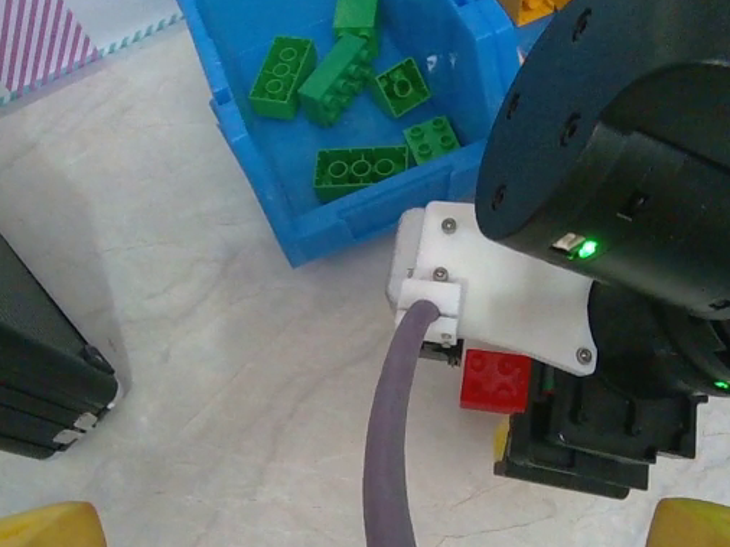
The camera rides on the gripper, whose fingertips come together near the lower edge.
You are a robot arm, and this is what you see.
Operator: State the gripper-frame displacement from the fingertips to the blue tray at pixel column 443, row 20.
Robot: Reaching the blue tray means the fingers travel 4.4 cm right, 8.4 cm up and 30.8 cm forward.
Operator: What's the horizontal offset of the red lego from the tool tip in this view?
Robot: The sideways correction needed to align the end effector with the red lego is 7.2 cm right.
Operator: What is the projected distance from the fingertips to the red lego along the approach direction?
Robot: Along the gripper's pointing direction, the red lego lies ahead of the fingertips by 20.8 cm.
